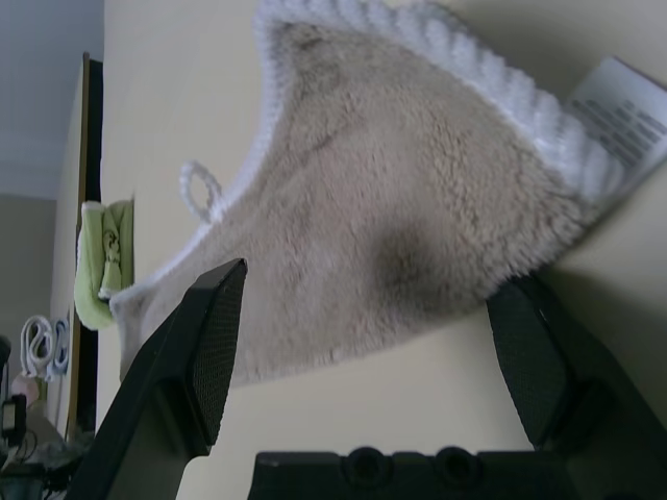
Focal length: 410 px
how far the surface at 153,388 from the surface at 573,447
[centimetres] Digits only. 8.6
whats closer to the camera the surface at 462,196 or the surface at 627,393 surface at 627,393
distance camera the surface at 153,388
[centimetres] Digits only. 7.7
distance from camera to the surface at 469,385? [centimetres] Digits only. 14.1
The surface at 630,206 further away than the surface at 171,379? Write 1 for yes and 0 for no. 1
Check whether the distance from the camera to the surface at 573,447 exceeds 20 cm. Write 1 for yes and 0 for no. 0
